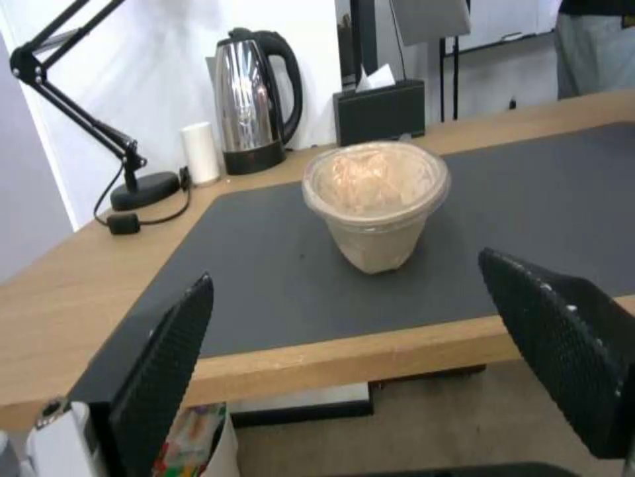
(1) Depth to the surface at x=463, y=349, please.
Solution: about 23.8cm
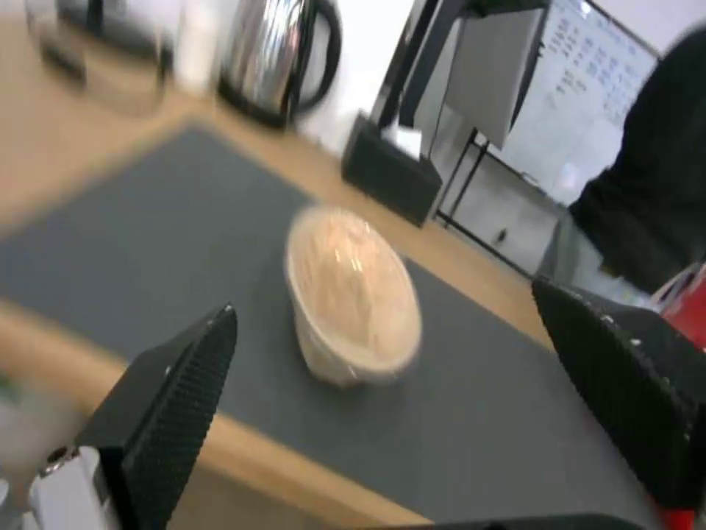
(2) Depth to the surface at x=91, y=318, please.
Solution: about 26.1cm
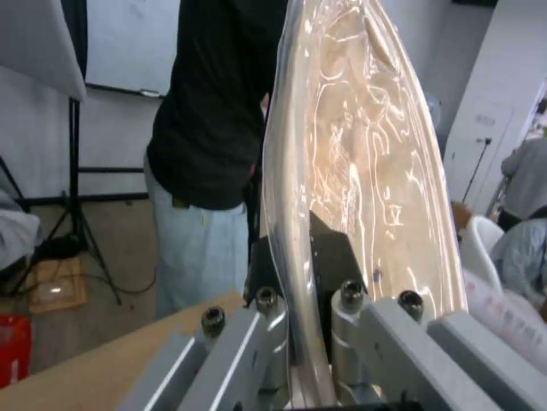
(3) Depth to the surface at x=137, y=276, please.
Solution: about 180.8cm
